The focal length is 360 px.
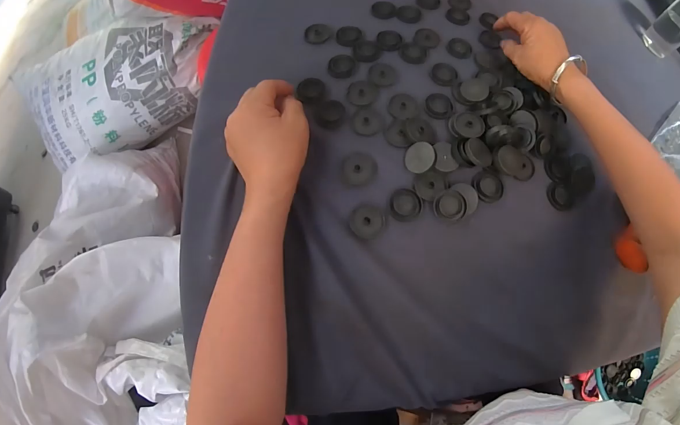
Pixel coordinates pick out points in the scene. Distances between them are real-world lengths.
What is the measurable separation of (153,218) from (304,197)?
0.483m

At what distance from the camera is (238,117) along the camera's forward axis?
311 millimetres

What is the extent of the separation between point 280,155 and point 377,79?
163 millimetres

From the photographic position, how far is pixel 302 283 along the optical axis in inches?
12.85

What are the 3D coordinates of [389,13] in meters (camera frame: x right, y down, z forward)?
(0.052, -0.268, 0.420)

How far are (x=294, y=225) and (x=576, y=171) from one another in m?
0.322

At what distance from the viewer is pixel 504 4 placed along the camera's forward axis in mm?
443

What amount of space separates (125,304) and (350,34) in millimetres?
501

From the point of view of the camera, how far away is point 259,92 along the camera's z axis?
1.029 ft

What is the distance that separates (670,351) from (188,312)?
1.385 feet

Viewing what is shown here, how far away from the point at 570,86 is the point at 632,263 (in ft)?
0.715

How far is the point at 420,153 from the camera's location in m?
0.347

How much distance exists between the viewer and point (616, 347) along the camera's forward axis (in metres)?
0.290

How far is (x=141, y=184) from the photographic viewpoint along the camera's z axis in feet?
2.240

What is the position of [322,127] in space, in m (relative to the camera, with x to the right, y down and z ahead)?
(-0.021, -0.091, 0.374)

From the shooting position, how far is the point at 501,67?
393 mm

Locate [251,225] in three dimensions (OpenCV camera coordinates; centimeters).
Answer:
(-7.6, 0.9, 29.7)

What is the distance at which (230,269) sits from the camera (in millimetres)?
288
